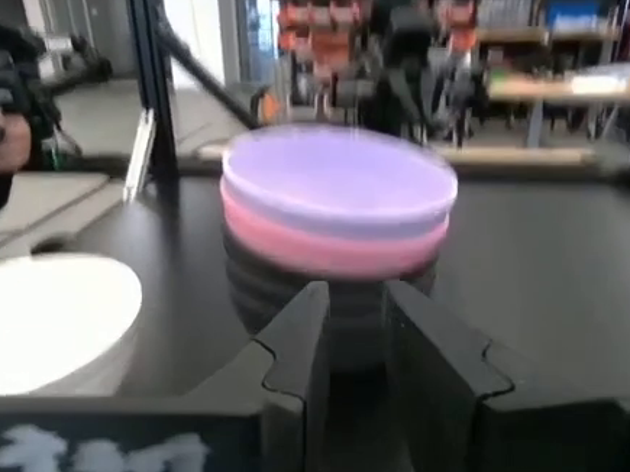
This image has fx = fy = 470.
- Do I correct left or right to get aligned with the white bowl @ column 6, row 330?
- I'd say left.
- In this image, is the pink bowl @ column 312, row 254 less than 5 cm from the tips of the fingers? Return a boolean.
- false
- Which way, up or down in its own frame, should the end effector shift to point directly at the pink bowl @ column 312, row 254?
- Move down.
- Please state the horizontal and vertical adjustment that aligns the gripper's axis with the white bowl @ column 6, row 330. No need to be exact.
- It's 8 in left and 5 in down.
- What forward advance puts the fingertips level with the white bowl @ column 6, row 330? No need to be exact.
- 6 in forward.
